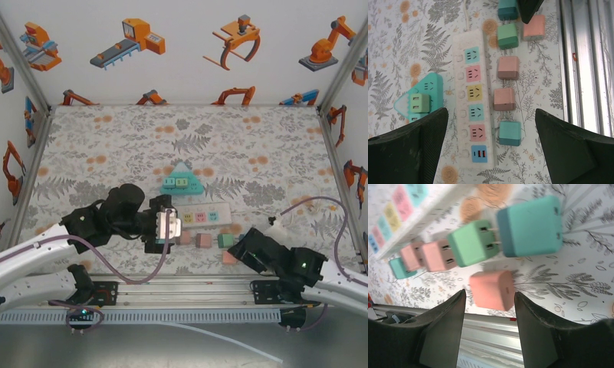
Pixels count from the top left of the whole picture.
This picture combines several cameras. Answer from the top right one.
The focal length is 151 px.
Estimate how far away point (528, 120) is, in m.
0.308
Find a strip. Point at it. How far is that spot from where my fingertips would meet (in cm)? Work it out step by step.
Where the fingertips would meet: at (490, 111), depth: about 14.9 cm
Strip: at (471, 103), depth: about 32.1 cm
Forward = object depth - fingertip depth = 32.1 - 14.9 = 17.2 cm
Right of the fingertips: about -3.9 cm
Down from the fingertips: about 0.6 cm
Distance = sqrt(forward^2 + right^2 + down^2) = sqrt(17.2^2 + (-3.9)^2 + 0.6^2) = 17.6 cm
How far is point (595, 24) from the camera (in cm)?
28.5
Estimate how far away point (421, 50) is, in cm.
42.4
